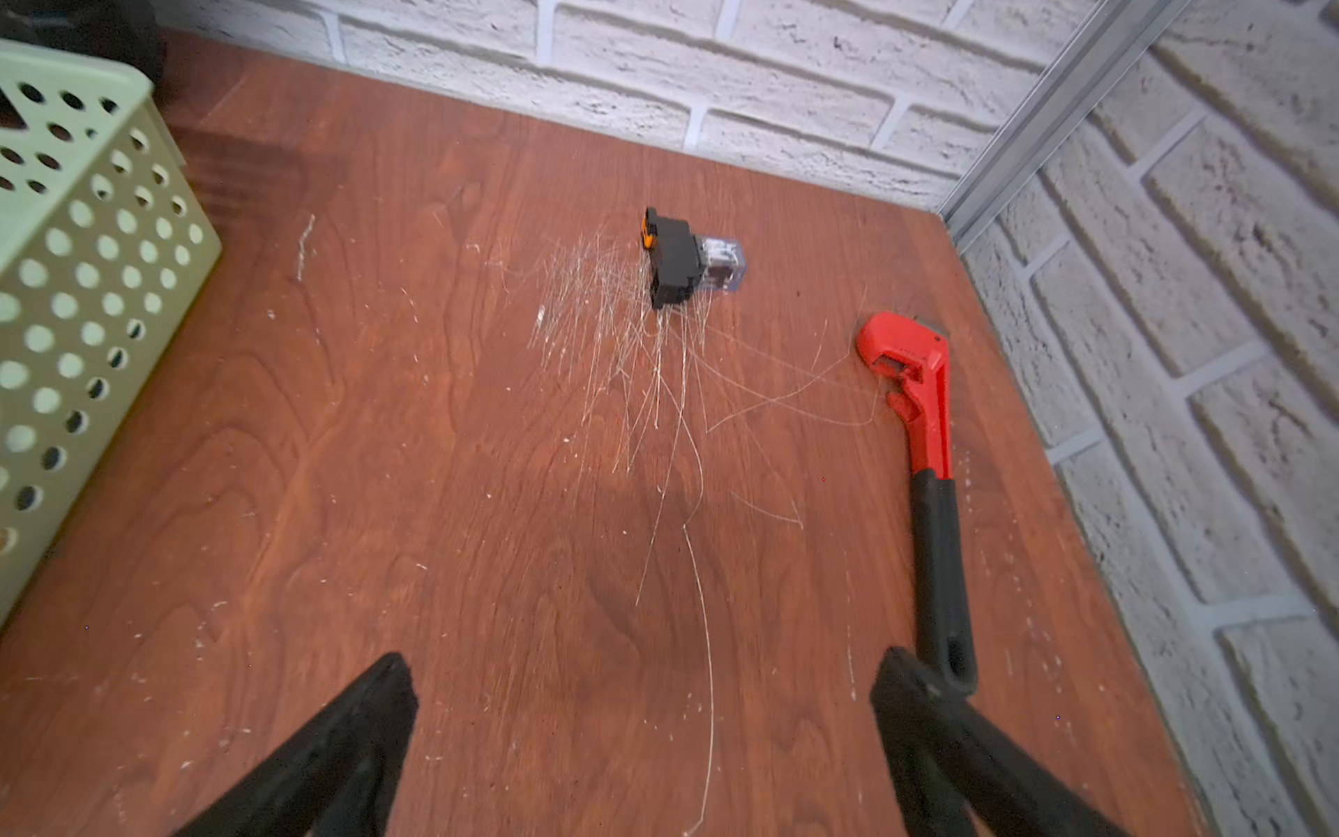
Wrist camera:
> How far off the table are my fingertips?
116mm
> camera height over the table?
221mm
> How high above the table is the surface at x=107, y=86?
77mm
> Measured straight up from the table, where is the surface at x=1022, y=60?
104mm
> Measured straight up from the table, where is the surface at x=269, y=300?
0mm
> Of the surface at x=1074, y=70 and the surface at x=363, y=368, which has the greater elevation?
the surface at x=1074, y=70
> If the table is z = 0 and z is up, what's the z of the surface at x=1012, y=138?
52mm
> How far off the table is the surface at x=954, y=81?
80mm
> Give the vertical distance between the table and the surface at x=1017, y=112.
70mm
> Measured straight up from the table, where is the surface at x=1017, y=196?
18mm
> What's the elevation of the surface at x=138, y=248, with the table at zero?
44mm
